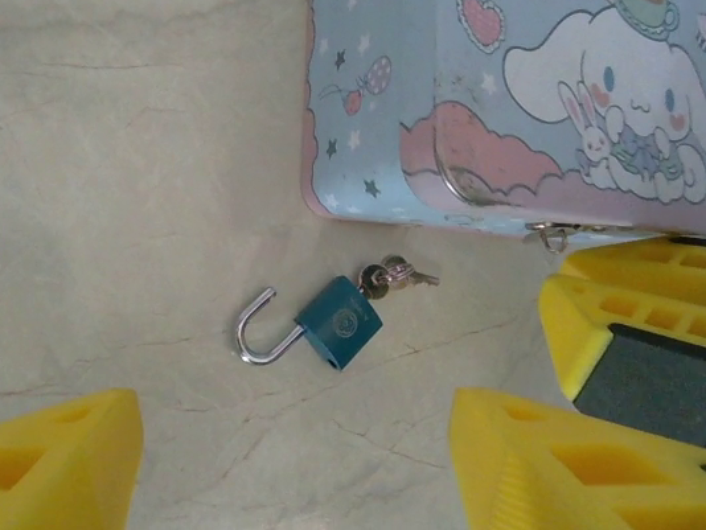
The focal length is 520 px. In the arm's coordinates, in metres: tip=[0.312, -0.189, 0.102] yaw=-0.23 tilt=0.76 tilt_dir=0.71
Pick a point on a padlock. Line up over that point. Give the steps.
Padlock: at (339, 321)
Spot straight below the gripper: (166, 361)
Error right in the image: about 0.058 m
Error up in the image: about 0.012 m
Image right, in the arm's axes = (cos(yaw), sin(yaw)) = (cos(-0.23), sin(-0.23)) = (0.974, -0.228)
Image up, in the arm's axes = (-sin(yaw), cos(yaw)) = (0.228, 0.974)
Move = error right * image right + error up * image up = 0.058 * (0.974, -0.228) + 0.012 * (0.228, 0.974) = (0.059, -0.002) m
Goal = tip + move = (0.312, -0.189) + (0.059, -0.002) = (0.371, -0.191) m
Length of the move = sqrt(0.059^2 + (-0.002)^2) = 0.059 m
Lined up to begin with (within 0.02 m)? 0.059 >= 0.02, so no
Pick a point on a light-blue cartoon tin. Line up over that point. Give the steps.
Light-blue cartoon tin: at (512, 61)
Spot straight below the gripper: (166, 361)
Error right in the image: about 0.073 m
Error up in the image: about 0.085 m
Image right, in the arm's axes = (cos(yaw), sin(yaw)) = (cos(-0.23), sin(-0.23)) = (0.974, -0.228)
Image up, in the arm's axes = (-sin(yaw), cos(yaw)) = (0.228, 0.974)
Move = error right * image right + error up * image up = 0.073 * (0.974, -0.228) + 0.085 * (0.228, 0.974) = (0.090, 0.066) m
Goal = tip + move = (0.312, -0.189) + (0.090, 0.066) = (0.402, -0.123) m
Length of the move = sqrt(0.090^2 + 0.066^2) = 0.112 m
Lined up to begin with (within 0.02 m)? 0.112 >= 0.02, so no
